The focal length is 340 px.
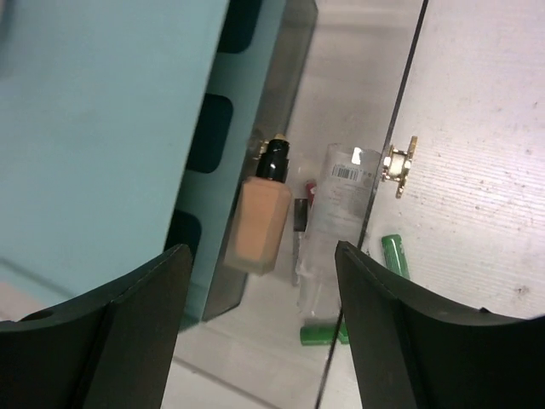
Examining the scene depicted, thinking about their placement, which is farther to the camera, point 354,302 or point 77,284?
point 77,284

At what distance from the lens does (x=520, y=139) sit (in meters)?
0.288

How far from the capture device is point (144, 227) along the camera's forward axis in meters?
0.229

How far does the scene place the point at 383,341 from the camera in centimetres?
8.6

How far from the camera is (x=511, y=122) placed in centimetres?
29.2

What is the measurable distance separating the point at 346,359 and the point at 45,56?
0.377 meters

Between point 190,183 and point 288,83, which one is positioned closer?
point 190,183

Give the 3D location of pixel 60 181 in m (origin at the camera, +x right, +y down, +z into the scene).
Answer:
(-0.167, -0.020, 0.260)

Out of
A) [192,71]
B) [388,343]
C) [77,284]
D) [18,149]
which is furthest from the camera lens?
[18,149]

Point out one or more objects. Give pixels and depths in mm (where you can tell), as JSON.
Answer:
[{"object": "beige bottle", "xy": [257, 228], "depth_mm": 252}, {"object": "small gold fitting", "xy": [399, 164]}, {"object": "clear barcoded tube", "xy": [339, 198]}, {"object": "thin red pencil", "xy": [311, 187]}]

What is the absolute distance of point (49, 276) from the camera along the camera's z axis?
26.2cm

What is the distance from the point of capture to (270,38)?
25.7 cm

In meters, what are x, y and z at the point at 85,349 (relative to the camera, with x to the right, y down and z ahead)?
(-0.039, 0.029, 0.068)

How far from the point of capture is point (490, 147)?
29.6 cm

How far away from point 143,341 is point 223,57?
0.763ft

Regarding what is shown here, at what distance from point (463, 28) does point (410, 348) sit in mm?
344

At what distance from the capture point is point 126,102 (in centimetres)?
24.1
